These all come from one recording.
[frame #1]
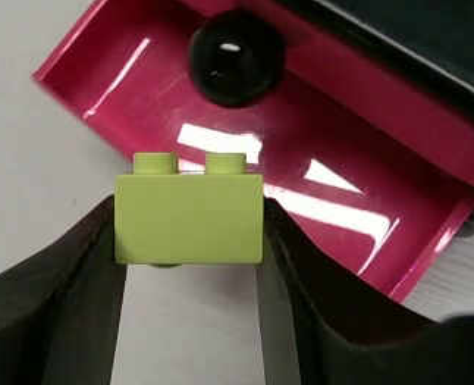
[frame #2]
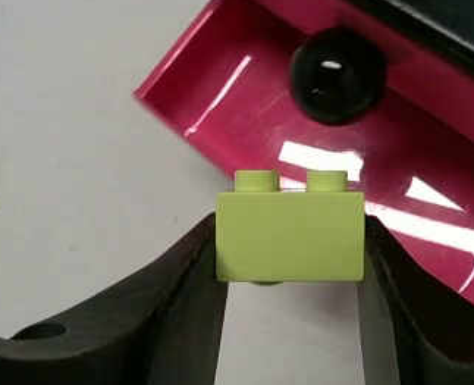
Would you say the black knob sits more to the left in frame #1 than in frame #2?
yes
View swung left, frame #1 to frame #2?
yes
